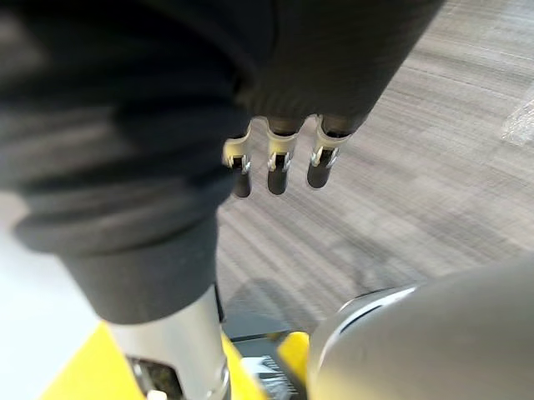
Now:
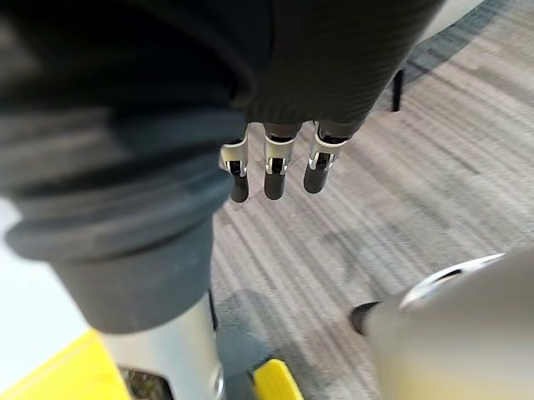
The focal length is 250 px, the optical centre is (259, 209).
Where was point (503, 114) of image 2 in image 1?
[422, 87]
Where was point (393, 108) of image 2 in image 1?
hidden
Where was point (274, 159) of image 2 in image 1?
on the gripper
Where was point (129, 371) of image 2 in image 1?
on the gripper
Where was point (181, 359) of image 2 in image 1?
on the gripper
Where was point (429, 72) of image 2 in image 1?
hidden
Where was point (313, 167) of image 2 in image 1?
on the gripper
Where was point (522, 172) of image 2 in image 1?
[449, 128]
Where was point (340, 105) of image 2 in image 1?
on the gripper
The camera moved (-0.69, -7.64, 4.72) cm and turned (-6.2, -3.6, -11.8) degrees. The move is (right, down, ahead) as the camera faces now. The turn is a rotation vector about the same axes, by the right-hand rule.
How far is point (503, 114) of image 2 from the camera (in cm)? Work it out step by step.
In image 1: (422, 87)
Lens distortion: too large to triangulate
Depth ≈ 51.8 cm
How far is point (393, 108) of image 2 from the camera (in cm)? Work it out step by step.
In image 1: hidden, so can't triangulate
Depth ≈ 62.0 cm
